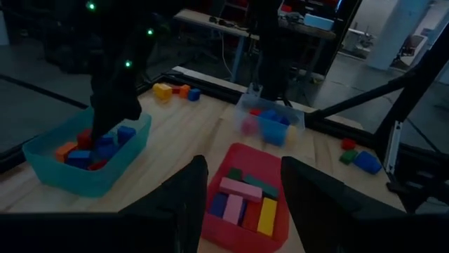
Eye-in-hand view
In the tool frame, the pink bar at column 231, row 186 is offset from the fingertips by 0.1 cm left, 17.7 cm down and 24.5 cm forward.
